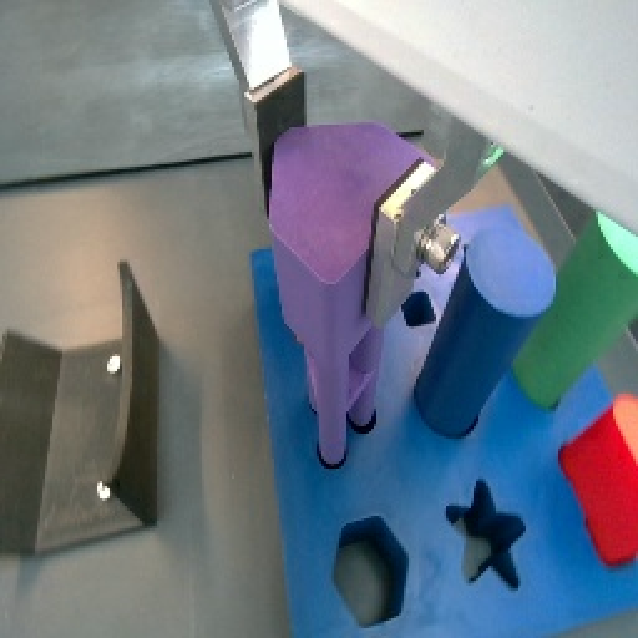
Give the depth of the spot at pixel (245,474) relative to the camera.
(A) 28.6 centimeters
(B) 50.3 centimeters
(A)
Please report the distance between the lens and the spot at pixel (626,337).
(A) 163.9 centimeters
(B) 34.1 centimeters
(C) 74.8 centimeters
(B)
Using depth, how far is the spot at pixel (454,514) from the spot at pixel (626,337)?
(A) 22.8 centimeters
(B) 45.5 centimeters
(A)
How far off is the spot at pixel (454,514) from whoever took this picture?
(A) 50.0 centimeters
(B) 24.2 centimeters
(B)
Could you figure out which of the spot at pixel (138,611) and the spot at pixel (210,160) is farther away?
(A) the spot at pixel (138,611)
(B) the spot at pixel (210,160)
(B)
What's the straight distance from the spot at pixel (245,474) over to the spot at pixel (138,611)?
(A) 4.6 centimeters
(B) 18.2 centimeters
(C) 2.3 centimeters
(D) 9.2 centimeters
(D)
